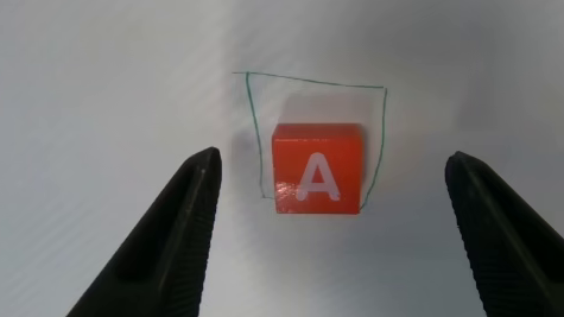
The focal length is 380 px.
Query: Taking the spot at pixel (x=490, y=202) as the reference, how far behind it is the spot at pixel (x=62, y=146) in depth?
Result: 2.4 in
Query: Give me the depth of the spot at pixel (x=432, y=100).
Result: 5.0 in
Query: Measure the straight-line distance from the hand-drawn green square located at (x=298, y=103) to the spot at pixel (x=21, y=7).
Result: 3.8 in
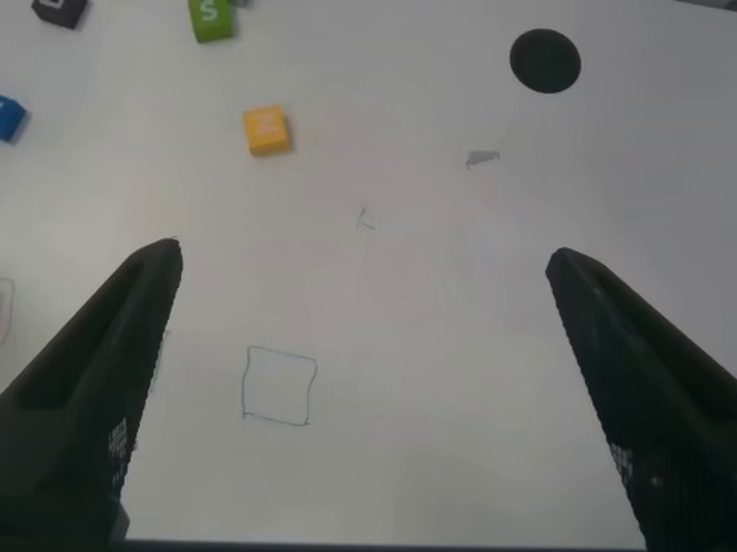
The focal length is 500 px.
Query: Taking the spot at pixel (x=671, y=407) as the reference, how far behind it is the spot at pixel (x=361, y=55) in depth?
Result: 12.7 in
Query: Give me the depth of the spot at pixel (x=539, y=170).
Result: 15.9 in
Query: Measure the straight-line distance from the spot at pixel (x=461, y=391) to the spot at pixel (x=188, y=402).
Result: 7.6 in
